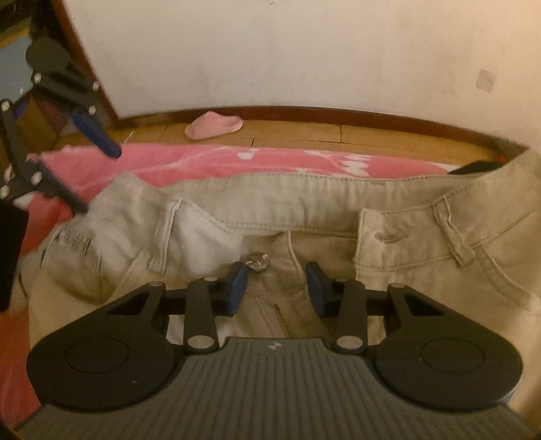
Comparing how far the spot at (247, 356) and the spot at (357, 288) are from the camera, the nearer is the spot at (247, 356).
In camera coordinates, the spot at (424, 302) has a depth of 3 inches.
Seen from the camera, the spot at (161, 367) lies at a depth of 2 inches.
